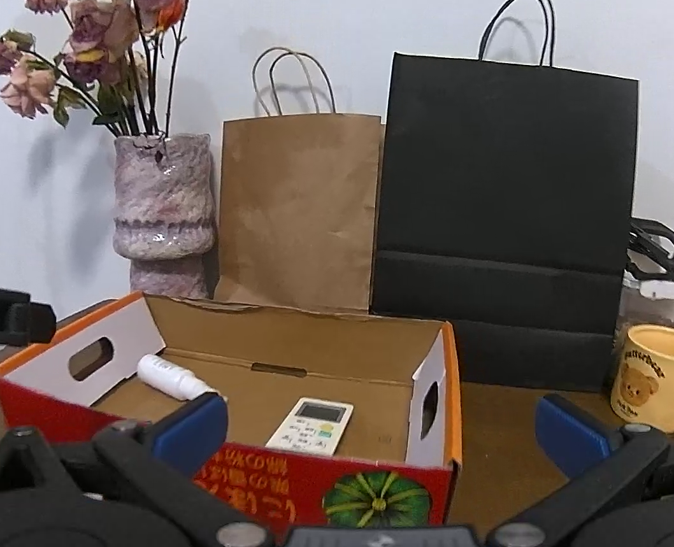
How far is the point at (385, 301) from the point at (41, 479)?
A: 42.9 cm
B: 24.2 cm
A
Measured from the camera, is the point at (13, 262) farther than the point at (429, 377)?
A: No
B: Yes
B
The point at (429, 377) from the point at (13, 262), distance?
A: 51.2 cm
B: 83.7 cm
C: 136.6 cm
D: 31.4 cm
B
Say how far the point at (288, 115) is from the point at (222, 348).
A: 18.4 cm
B: 27.4 cm
B
How far into the scene is the point at (385, 301), counting from the camera?
A: 105.4 cm
B: 504.9 cm
C: 48.2 cm
D: 230.7 cm
C
